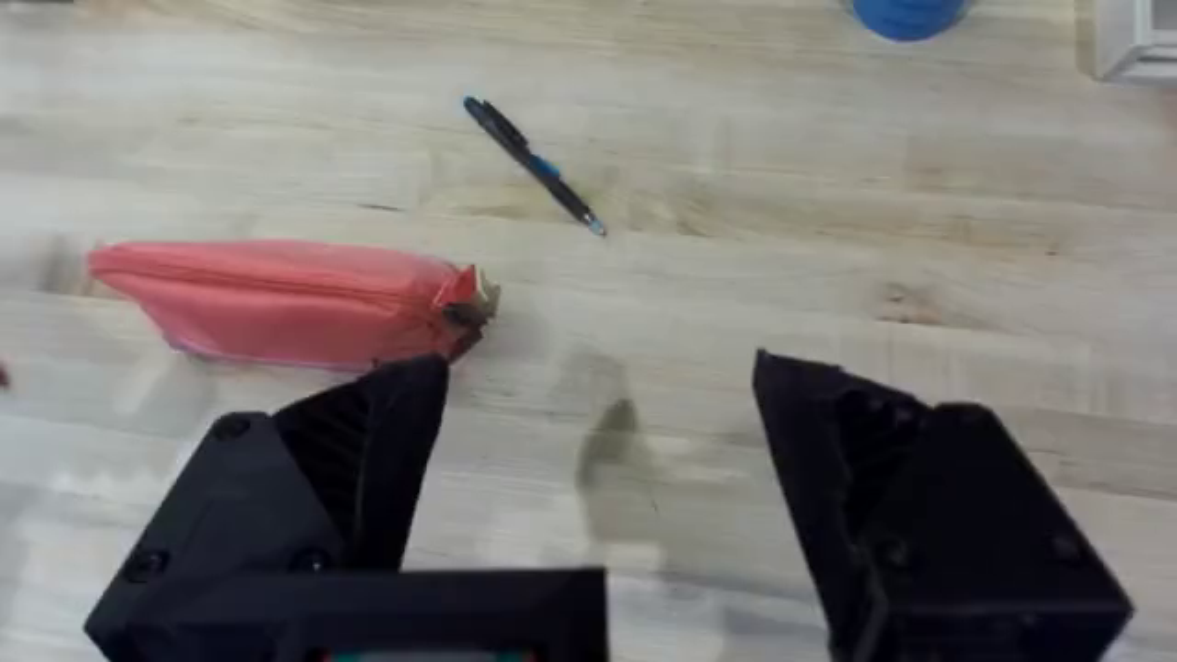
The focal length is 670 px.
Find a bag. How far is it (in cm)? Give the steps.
Location: (276, 300)
Edges: (109, 287), (453, 317)
Apparent span = √((453 − 109)² + (317 − 287)²) = 345 px
Physical span ≈ 21.0 cm
Distance from the camera = focal length × physical span ÷ apparent span = 670 × 21.0 ÷ 345 = 40.8 cm
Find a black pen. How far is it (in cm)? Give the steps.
Location: (534, 166)
Edges: (466, 96), (604, 233)
Apparent span = √((604 − 466)² + (233 − 96)²) = 194 px
Physical span ≈ 14.6 cm
Distance from the camera = focal length × physical span ÷ apparent span = 670 × 14.6 ÷ 194 = 50.4 cm
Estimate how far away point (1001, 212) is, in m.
0.44
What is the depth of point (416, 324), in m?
0.40
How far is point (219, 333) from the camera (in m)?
0.43
